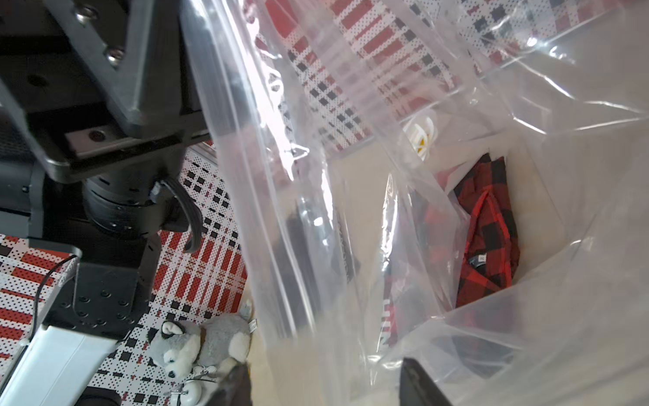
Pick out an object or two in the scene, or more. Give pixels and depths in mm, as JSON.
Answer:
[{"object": "folded shirt", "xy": [486, 241], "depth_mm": 427}]

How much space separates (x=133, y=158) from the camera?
138mm

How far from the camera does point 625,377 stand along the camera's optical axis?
11.03 inches

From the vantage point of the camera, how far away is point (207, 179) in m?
1.00

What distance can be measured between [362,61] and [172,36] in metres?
0.61

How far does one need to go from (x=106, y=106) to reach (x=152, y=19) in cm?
4.6

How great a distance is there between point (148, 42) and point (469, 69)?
679 mm

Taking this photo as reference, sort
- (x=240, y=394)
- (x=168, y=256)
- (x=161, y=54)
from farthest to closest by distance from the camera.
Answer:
1. (x=168, y=256)
2. (x=161, y=54)
3. (x=240, y=394)

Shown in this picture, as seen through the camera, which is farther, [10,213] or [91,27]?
[10,213]

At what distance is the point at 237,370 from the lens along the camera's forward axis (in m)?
0.09

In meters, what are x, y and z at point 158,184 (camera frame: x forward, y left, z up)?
(0.177, 0.101, 0.010)

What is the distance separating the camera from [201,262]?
0.92 metres

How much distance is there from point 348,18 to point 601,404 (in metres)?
0.66

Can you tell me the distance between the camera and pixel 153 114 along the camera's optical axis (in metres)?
0.12

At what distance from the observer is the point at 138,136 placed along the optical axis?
12.8cm

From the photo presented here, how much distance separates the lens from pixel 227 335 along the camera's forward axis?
740mm

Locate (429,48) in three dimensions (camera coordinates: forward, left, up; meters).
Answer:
(0.620, -0.215, 0.293)

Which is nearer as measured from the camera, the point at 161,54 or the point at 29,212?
the point at 161,54
